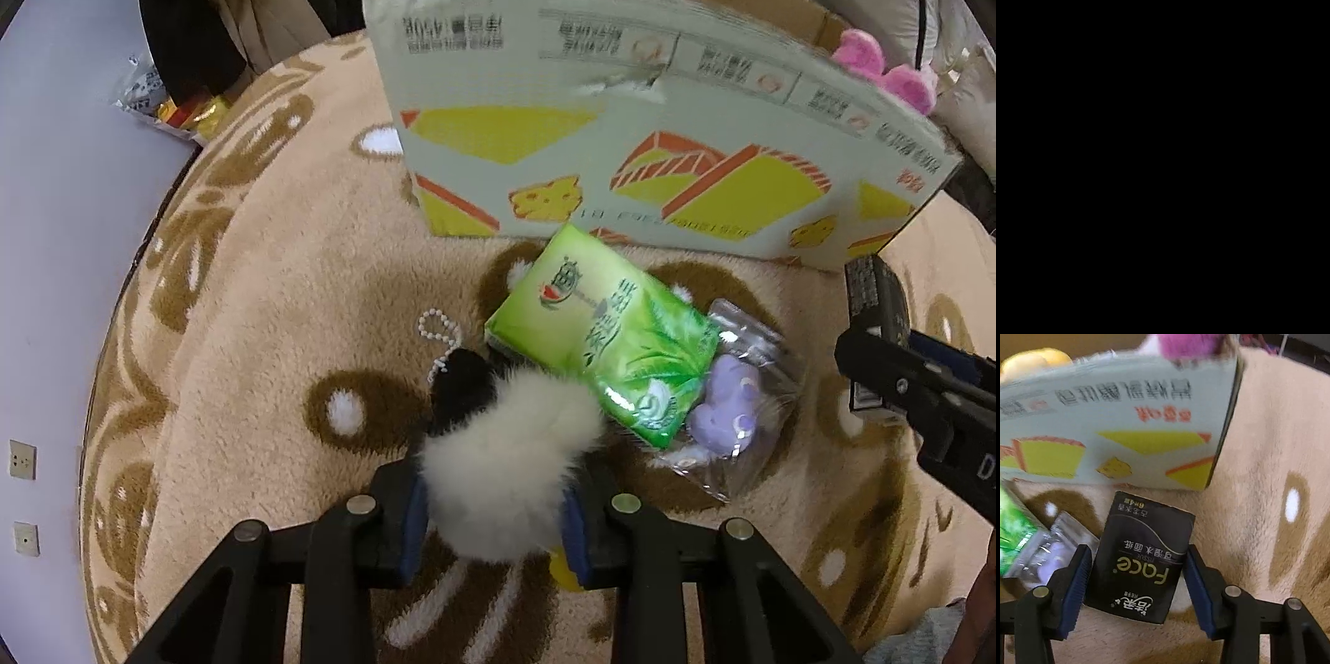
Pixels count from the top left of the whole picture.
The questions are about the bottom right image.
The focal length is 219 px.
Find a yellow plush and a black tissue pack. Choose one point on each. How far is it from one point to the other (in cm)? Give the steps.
Yellow plush: pixel (1032, 362), depth: about 12.8 cm
Black tissue pack: pixel (1143, 560), depth: about 10.5 cm
Difference across the image: about 15.4 cm
Depth difference = 12.8 - 10.5 = 2.3 cm
Distance = sqrt(difference across the image^2 + depth difference^2) = sqrt(15.4^2 + 2.3^2) = 15.6 cm
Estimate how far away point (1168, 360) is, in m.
0.06
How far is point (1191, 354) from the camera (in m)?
0.09
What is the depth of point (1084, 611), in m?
0.15
